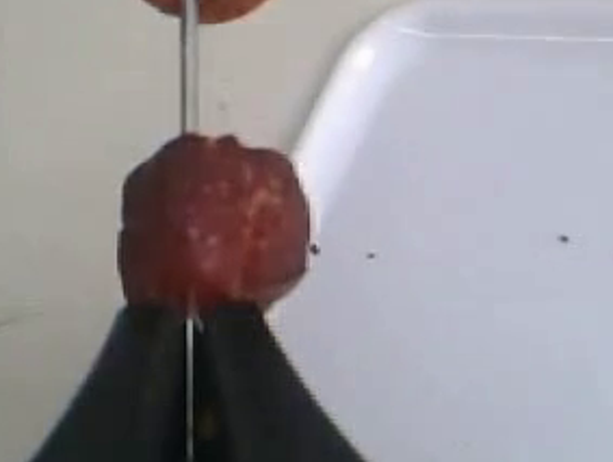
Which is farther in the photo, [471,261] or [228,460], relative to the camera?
[471,261]

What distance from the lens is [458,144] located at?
13.43 inches

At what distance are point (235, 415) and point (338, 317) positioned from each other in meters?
0.245

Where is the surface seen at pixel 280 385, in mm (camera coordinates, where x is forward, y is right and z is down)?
(99, -2, 14)

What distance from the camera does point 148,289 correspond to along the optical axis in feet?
0.365

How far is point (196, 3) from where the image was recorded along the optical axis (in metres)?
0.122

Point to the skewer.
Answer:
(187,53)

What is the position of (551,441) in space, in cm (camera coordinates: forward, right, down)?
(28.0, 5.8, 5.0)

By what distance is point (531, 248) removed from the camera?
308 millimetres

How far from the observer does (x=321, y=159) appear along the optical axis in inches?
14.52

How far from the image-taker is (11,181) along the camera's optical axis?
19.70 inches

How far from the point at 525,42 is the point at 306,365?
0.400 ft

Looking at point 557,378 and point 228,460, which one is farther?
point 557,378

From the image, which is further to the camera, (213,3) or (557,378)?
(557,378)

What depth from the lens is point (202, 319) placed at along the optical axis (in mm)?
112

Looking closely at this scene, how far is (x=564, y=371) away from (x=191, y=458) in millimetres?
191

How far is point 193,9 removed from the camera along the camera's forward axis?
0.122 meters

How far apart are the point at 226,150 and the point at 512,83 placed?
24.0 cm

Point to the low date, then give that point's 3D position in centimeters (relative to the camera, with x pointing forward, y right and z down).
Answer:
(215,222), at (10.9, -0.9, -0.1)
